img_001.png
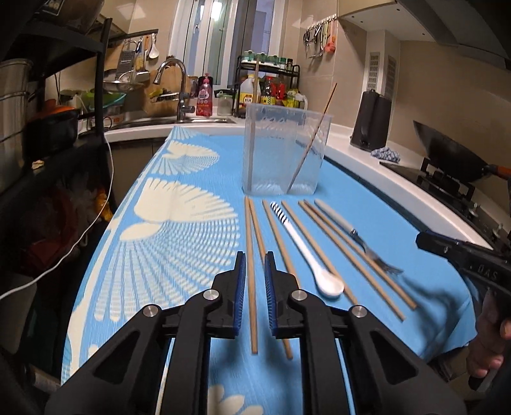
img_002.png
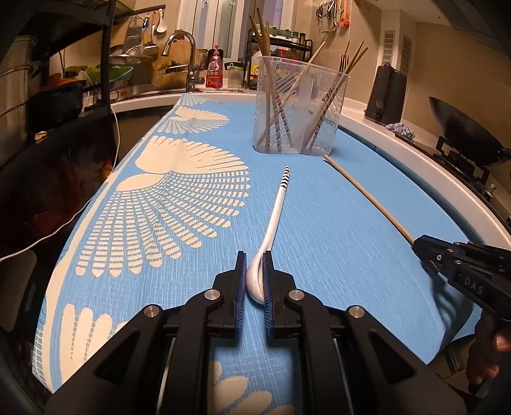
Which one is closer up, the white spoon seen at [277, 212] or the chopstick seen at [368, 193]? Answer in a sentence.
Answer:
From the camera's viewpoint, the closer of the white spoon seen at [277, 212] and the chopstick seen at [368, 193] is the white spoon.
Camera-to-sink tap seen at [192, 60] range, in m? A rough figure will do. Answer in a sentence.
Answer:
In this image, the depth of the sink tap seen at [192, 60] is roughly 0.82 m.
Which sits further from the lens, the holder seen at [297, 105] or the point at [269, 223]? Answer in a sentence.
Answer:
Checking the point at [269, 223] against the holder seen at [297, 105], the farther from the camera turns out to be the holder seen at [297, 105].
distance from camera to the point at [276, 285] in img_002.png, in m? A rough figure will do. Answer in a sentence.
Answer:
Looking through the camera, the point at [276, 285] in img_002.png is about 0.09 m away.
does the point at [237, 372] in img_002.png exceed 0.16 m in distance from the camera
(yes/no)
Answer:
no
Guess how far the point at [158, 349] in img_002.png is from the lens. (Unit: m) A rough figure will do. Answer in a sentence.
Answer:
The point at [158, 349] in img_002.png is at a depth of 0.05 m.
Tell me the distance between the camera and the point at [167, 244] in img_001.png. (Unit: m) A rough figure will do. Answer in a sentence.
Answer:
The distance from the camera to the point at [167, 244] in img_001.png is 0.20 m.
